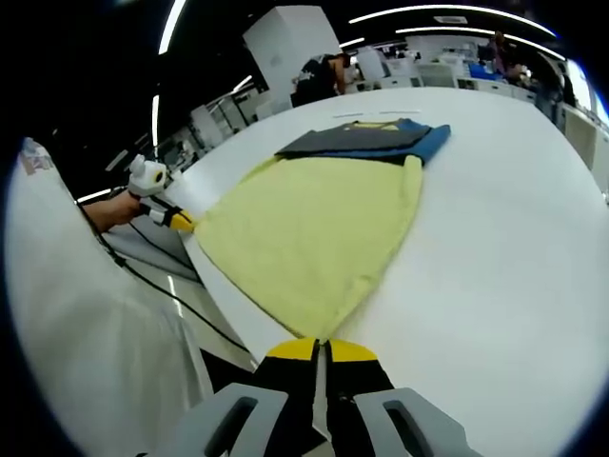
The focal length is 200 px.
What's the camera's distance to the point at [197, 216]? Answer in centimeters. 39.8 cm
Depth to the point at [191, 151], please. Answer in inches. 165.0 in
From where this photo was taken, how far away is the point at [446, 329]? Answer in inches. 3.7 in
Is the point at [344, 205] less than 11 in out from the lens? yes
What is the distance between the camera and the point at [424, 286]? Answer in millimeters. 118 mm
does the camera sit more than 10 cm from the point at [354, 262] yes
